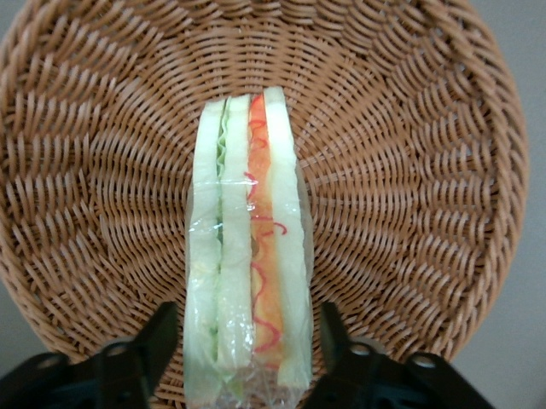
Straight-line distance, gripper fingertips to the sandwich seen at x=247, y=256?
4.5 cm.
